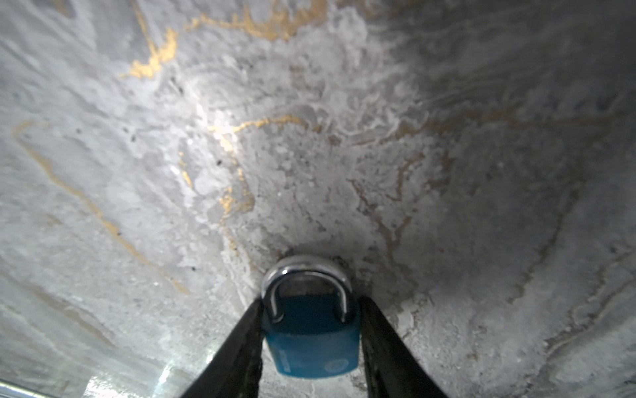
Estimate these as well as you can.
> How far is the blue padlock @ x=312, y=339 from my fingertips? Round it.
0.01 m
